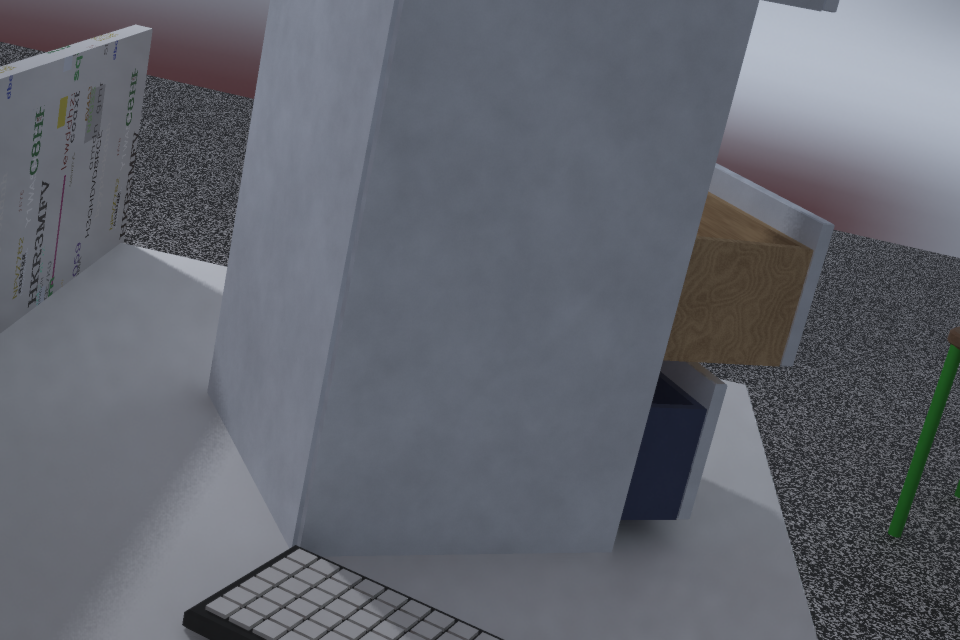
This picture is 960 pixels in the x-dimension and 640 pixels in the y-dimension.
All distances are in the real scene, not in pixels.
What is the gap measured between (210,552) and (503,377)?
0.819 feet

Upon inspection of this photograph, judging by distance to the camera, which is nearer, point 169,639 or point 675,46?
point 169,639

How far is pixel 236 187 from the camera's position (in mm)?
4523

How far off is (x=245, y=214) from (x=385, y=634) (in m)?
0.43

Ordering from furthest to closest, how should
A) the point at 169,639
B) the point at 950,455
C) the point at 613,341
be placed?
1. the point at 950,455
2. the point at 613,341
3. the point at 169,639

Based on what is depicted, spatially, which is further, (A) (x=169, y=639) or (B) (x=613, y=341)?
(B) (x=613, y=341)

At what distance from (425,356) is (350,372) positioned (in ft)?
0.19

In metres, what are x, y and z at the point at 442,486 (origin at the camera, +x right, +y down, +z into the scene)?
(-0.029, 0.127, 1.071)

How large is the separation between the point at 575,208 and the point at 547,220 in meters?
0.02

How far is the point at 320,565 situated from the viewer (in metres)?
1.00

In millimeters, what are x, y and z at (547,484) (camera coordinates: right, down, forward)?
(53, 129, 1109)

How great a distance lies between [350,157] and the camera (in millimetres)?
982

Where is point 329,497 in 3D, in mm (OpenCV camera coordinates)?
(-111, 130, 1036)

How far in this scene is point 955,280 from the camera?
5457 millimetres

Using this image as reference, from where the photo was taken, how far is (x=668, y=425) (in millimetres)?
1167

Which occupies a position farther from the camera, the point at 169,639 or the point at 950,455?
the point at 950,455

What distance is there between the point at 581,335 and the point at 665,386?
18.0 centimetres

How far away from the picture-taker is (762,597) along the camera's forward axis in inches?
44.89

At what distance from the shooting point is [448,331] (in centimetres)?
102.3

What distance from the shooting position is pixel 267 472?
3.655ft

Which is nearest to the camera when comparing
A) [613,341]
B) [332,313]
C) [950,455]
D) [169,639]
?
[169,639]

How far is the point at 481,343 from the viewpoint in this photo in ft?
3.40

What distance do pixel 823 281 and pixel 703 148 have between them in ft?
13.38
